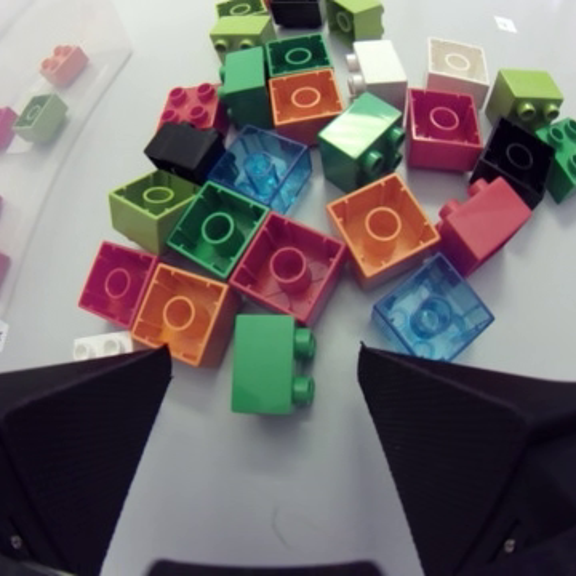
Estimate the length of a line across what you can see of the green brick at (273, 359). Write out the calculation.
Actual span ≈ 3.1 cm
Endpoints: (272, 414), (275, 316)
Span in the image = √((275 - 272)² + (414 - 316)²) = 98 px
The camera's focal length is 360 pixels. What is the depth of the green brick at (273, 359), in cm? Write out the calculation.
Distance = focal length · actual span / span in the image = 360 · 3.1 / 98 = 11.4 cm
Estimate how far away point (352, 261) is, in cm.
13.1
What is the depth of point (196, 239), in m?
0.150
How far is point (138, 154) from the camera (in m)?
0.194
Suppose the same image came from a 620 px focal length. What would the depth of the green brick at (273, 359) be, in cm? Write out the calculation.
Distance = focal length · actual span / span in the image = 620 · 3.1 / 98 = 19.6 cm
